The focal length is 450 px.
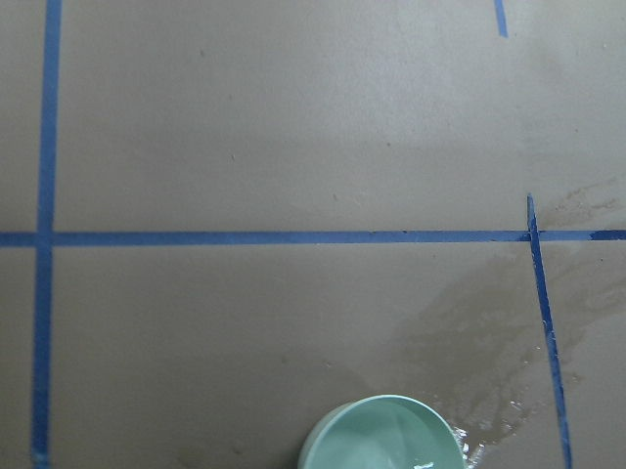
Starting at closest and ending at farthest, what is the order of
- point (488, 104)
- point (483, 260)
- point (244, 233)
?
1. point (244, 233)
2. point (483, 260)
3. point (488, 104)

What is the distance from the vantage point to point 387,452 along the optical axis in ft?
1.087

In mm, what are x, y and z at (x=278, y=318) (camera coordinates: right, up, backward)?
(-25, -59, -330)

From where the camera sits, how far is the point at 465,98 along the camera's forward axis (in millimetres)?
423

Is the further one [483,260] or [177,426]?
[483,260]

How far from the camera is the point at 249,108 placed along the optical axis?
35.3cm

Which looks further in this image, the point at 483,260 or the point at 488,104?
the point at 488,104

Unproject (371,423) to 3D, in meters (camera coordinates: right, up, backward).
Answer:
(0.042, -0.136, -0.331)

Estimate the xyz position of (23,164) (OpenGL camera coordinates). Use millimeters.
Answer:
(-189, 47, -296)

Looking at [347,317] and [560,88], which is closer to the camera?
[347,317]

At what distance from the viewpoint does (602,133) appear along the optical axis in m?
0.473

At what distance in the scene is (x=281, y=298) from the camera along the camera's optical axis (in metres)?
0.334

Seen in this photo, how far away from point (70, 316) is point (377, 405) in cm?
21.5

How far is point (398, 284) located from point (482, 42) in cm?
26.0

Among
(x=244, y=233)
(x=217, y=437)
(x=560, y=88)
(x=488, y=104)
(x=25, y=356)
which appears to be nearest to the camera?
(x=25, y=356)

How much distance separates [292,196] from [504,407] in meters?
0.245

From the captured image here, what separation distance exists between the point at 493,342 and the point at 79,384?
31.4cm

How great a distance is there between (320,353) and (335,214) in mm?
107

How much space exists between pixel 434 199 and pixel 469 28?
0.183 meters

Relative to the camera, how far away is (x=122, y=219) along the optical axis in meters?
0.309

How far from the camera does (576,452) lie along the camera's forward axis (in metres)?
0.388

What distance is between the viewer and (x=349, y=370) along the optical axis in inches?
13.37

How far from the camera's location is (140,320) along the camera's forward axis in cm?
30.1
